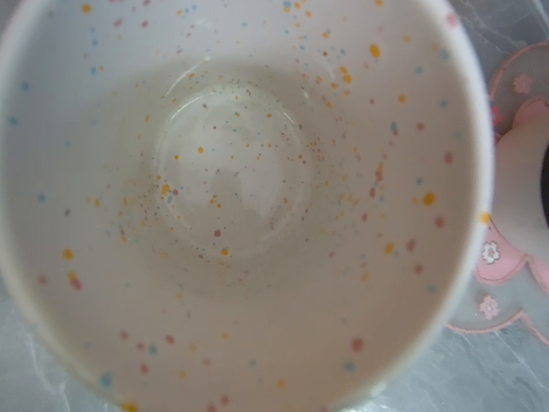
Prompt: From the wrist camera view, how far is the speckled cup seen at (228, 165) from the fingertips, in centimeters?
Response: 7.1 centimeters

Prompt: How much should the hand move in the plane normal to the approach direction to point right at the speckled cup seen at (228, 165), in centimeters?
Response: left by 0.3 centimeters; up by 2.5 centimeters

